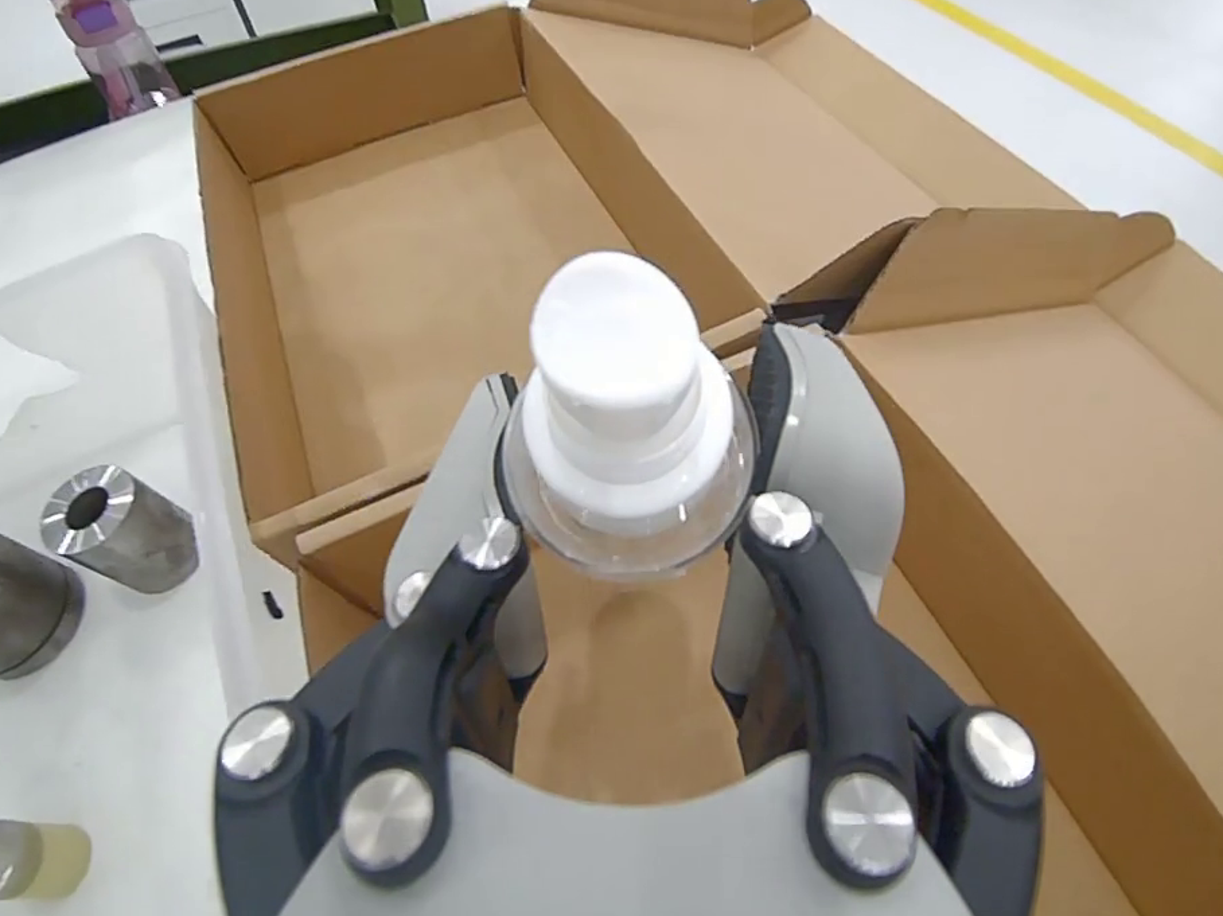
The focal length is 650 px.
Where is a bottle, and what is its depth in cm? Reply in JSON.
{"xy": [96, 18], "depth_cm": 61.8}
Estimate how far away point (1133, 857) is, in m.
0.196
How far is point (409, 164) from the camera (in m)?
0.441
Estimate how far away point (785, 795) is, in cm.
6.1
